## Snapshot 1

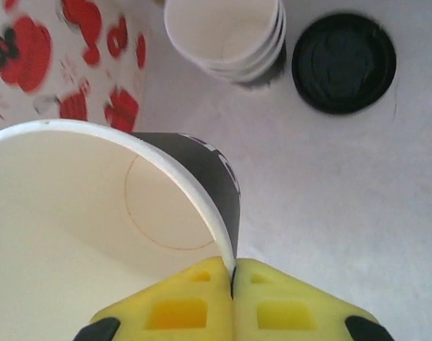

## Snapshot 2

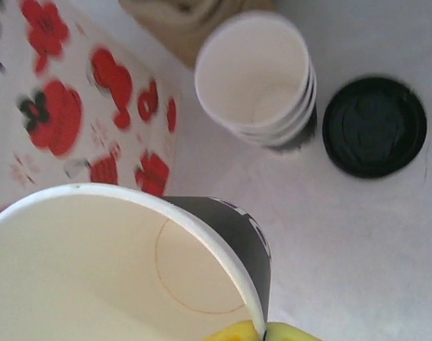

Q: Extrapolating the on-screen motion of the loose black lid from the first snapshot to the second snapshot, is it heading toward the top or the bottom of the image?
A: the bottom
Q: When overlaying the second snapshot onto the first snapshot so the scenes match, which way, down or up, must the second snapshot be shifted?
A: up
